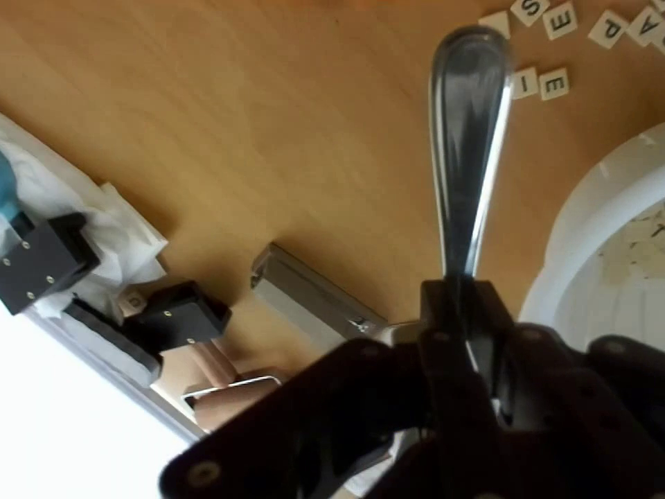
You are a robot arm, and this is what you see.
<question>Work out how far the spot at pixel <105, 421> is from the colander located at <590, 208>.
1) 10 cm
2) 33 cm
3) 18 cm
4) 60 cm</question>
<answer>4</answer>
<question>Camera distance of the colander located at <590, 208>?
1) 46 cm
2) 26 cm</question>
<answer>2</answer>
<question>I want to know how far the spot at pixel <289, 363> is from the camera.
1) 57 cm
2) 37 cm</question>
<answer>1</answer>
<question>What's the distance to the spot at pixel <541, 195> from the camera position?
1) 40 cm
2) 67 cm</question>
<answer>1</answer>
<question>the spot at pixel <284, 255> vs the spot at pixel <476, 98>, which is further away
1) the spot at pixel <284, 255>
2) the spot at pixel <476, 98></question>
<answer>1</answer>
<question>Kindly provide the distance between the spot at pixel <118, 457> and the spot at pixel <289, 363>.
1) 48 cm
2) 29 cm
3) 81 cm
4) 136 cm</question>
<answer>2</answer>
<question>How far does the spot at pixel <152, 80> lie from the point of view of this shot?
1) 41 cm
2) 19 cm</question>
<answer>1</answer>
